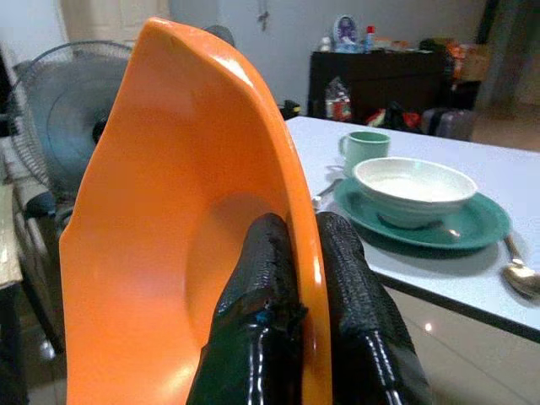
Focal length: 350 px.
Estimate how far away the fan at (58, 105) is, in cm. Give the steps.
Actual size ≈ 36.2 cm
Edges: (31, 173), (85, 41)
Size in pixels = √((85 − 31)² + (173 − 41)²) = 143 px
Depth = focal length × actual size ÷ size in pixels = 350 × 36.2 ÷ 143 = 88.6 cm
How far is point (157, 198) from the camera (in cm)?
17.3
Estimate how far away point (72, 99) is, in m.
0.845
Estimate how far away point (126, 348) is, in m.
0.173
